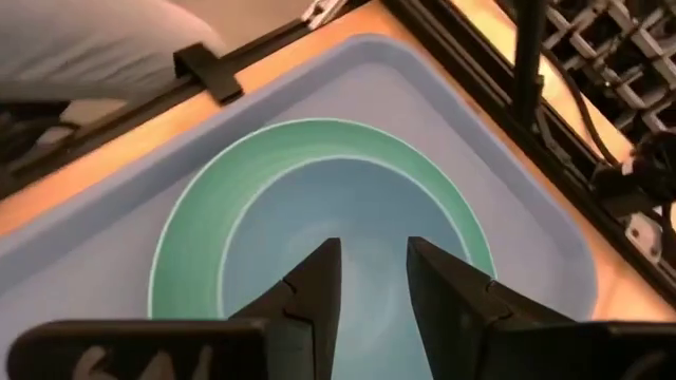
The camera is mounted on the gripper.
As for the blue bowl near (318, 206) and the surface at (445, 350), the farther away is the blue bowl near (318, 206).
As for the surface at (241, 176) and the surface at (71, 214), the farther away is the surface at (241, 176).
As for the surface at (314, 22) and the round teal plate near (188, 234), the farther away is the surface at (314, 22).
As for the surface at (303, 115) and the surface at (8, 209), the farther away is the surface at (303, 115).
From the viewpoint of this photo, the surface at (288, 289) is 6.9 centimeters away.
The real-world distance between the surface at (288, 289) and the round teal plate near (188, 234) is approximately 17.1 centimeters.
